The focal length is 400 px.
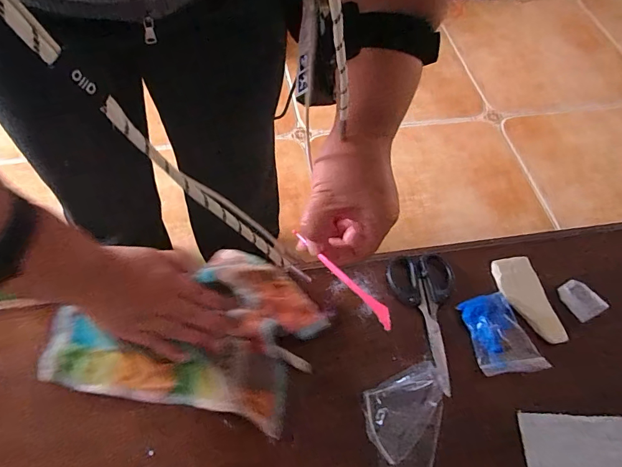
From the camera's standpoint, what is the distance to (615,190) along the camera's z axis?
1.186 meters

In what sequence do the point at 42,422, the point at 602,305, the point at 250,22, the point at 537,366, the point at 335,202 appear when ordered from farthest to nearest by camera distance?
1. the point at 250,22
2. the point at 602,305
3. the point at 537,366
4. the point at 42,422
5. the point at 335,202

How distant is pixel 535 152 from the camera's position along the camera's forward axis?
4.143ft

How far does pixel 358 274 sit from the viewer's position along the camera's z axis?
41.1 centimetres

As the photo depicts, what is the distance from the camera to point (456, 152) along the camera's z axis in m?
1.255

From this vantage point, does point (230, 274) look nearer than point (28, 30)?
No

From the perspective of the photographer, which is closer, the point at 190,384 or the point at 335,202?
the point at 335,202

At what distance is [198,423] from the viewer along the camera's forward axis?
324 millimetres

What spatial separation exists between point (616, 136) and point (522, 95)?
299 mm

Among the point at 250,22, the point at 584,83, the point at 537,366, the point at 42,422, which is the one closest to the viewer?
the point at 42,422

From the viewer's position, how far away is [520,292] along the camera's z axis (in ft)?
1.362

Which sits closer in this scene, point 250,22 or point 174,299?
point 174,299

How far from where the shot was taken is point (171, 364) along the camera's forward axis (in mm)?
337

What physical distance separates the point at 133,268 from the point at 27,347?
0.413 ft

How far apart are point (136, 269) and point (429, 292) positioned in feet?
0.921

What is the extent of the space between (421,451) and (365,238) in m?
0.190

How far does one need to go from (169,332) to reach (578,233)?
0.448 meters

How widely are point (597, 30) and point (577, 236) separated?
1.625m

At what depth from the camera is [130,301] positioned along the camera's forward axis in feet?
1.110

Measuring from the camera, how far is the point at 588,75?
1473 mm

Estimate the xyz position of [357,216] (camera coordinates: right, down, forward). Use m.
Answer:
(0.032, -0.012, 0.284)

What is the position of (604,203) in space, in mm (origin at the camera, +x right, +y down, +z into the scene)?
(797, -81, 1158)

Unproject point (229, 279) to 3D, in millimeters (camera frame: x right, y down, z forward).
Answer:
(-79, 45, 375)
